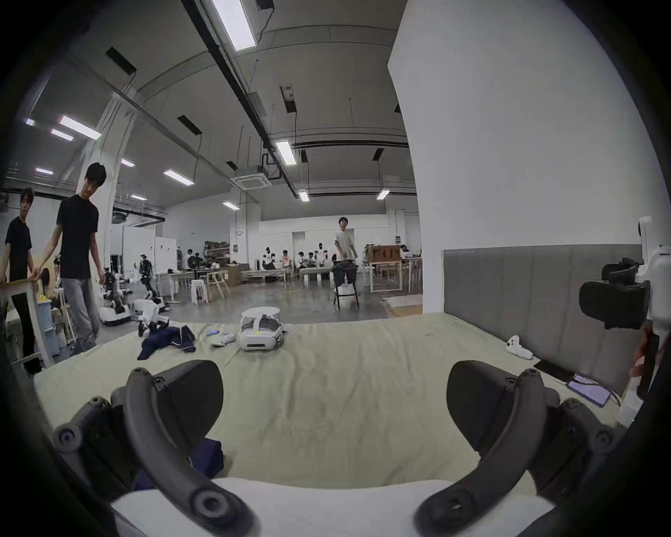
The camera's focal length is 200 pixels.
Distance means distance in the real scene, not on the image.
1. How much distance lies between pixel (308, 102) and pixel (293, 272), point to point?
559.8 centimetres
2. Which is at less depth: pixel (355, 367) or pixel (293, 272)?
Pixel (355, 367)
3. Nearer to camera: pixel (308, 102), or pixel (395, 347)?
Pixel (395, 347)
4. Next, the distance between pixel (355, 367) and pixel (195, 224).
921.6 centimetres
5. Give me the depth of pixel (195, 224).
707.8 centimetres
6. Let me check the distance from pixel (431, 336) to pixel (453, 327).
16.8 centimetres
